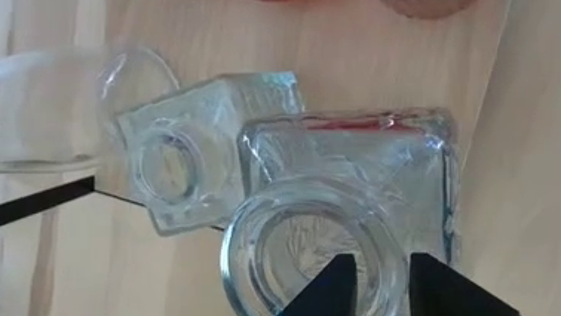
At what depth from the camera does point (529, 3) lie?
0.230 m

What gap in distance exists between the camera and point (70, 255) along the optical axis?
14.43 inches

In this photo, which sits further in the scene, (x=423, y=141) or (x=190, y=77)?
(x=190, y=77)

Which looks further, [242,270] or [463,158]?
[463,158]

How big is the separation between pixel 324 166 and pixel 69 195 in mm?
276

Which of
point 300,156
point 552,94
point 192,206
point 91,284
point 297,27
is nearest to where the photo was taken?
point 300,156

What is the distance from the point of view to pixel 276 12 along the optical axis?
27.4cm

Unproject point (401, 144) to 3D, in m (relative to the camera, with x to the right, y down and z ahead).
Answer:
(0.033, -0.004, 0.127)

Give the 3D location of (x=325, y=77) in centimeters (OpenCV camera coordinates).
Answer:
(2.6, -4.4, 27.0)

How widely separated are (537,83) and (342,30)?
10.6 centimetres

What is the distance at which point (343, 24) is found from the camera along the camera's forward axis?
0.262 metres

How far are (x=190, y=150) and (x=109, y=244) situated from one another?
0.202 metres

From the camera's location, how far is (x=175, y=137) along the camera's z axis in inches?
7.22

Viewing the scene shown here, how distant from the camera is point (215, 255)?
0.323 meters

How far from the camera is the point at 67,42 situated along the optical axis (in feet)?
1.082

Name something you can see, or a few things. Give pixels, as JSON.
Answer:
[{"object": "clear square-bodied vase", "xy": [353, 162]}, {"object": "smaller clear jar", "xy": [184, 162]}]

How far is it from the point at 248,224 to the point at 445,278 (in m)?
0.046

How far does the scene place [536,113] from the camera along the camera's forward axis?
23.7 centimetres
